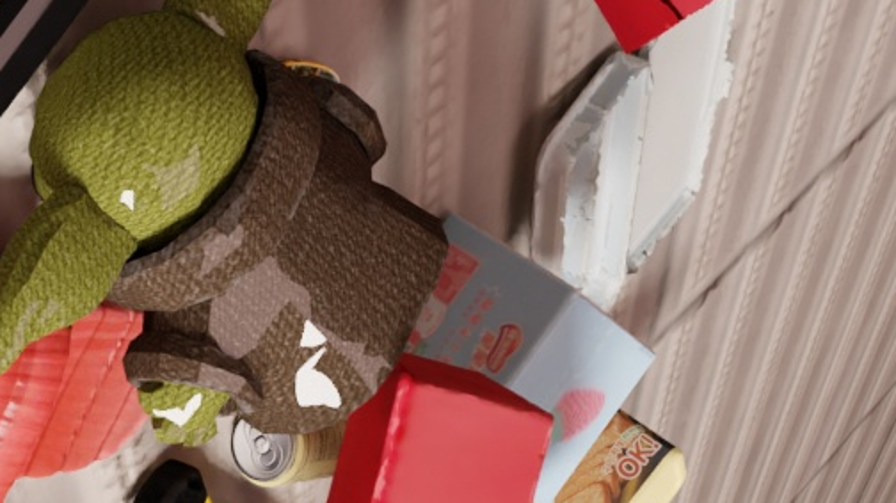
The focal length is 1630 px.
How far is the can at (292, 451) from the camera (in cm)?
75.1
